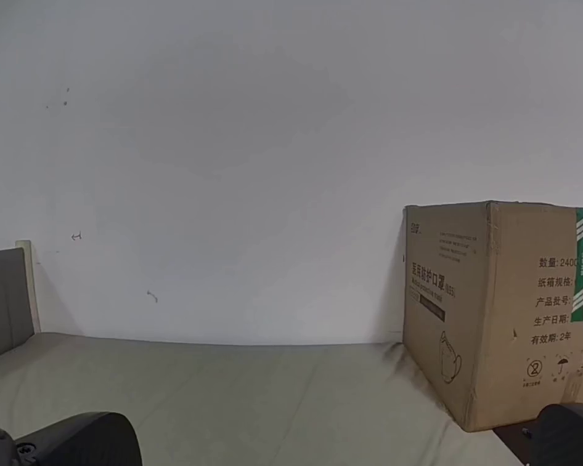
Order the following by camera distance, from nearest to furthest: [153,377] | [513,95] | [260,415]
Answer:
1. [260,415]
2. [153,377]
3. [513,95]

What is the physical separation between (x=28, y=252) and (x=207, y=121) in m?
0.946

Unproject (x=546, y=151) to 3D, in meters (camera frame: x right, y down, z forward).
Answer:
(1.029, -0.347, 1.152)

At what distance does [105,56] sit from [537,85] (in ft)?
5.868

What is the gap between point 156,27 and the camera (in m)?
1.205

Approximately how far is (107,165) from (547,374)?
5.043ft

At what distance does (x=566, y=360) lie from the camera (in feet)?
1.914

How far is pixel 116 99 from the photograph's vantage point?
1224 mm

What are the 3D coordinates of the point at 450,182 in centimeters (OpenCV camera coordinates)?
(57.6, -19.0, 118.6)

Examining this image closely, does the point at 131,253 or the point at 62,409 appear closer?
the point at 62,409

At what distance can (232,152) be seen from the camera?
1217 millimetres

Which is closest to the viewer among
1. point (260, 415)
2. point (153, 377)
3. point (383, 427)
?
point (383, 427)

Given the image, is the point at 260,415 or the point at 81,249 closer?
the point at 260,415

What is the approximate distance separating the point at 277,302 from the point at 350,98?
775mm

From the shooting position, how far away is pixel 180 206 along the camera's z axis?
1233mm

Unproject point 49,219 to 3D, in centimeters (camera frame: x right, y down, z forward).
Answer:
(-101.1, -6.4, 125.4)

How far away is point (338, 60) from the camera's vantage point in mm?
1184

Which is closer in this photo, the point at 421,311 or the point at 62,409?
the point at 62,409

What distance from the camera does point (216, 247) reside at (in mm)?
1234

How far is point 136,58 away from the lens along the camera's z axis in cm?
121.4

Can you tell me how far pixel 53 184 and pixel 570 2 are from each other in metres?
2.491

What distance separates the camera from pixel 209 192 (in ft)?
4.025

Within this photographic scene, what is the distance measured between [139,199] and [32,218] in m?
0.552
